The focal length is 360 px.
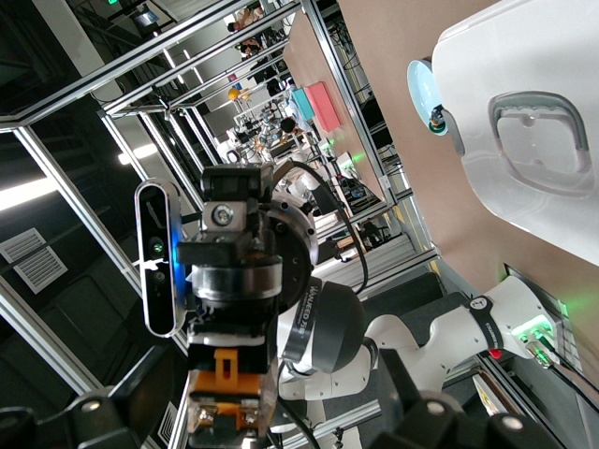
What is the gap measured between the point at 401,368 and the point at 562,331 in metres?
0.86

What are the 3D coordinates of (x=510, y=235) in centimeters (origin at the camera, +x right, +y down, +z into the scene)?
(46.6, 2.1, 80.4)

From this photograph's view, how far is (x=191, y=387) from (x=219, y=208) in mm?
100

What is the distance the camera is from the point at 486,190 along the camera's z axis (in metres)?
0.47

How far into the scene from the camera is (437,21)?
2.225 ft

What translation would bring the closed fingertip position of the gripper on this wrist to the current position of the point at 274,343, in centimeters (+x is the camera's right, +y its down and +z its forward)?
(-0.6, 1.2, 5.8)

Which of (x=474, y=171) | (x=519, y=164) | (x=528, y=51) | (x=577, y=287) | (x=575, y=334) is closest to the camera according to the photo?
(x=528, y=51)

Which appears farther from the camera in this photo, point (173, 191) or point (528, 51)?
point (528, 51)

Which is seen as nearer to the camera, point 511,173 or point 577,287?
point 511,173

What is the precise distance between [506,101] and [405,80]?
69.1 cm

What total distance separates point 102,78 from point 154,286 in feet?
4.19

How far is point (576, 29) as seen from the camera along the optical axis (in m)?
0.23

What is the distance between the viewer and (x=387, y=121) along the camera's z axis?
52.26 inches

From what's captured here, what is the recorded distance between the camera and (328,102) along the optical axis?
2.61 metres

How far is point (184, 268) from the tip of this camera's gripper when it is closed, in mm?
94

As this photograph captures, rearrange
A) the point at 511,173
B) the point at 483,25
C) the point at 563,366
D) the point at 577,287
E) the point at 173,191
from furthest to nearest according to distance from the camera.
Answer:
the point at 563,366 → the point at 577,287 → the point at 511,173 → the point at 483,25 → the point at 173,191

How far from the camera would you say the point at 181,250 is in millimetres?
194

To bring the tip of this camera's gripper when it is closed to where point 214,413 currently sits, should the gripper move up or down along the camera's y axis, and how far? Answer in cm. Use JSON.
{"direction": "down", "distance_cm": 4.2}

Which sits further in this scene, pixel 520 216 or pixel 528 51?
pixel 520 216

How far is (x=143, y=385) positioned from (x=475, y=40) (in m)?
0.38

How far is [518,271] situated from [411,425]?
35.51 inches

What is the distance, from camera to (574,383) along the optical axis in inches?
33.20

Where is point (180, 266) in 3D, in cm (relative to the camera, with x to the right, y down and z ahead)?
(-7.5, 2.5, 22.4)

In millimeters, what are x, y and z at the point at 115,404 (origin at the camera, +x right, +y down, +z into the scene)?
(-58, 56, 112)

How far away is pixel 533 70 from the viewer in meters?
0.29

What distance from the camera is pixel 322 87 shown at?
2.55 m

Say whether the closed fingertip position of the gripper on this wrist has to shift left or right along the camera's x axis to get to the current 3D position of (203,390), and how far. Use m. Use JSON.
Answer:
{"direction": "left", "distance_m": 0.042}
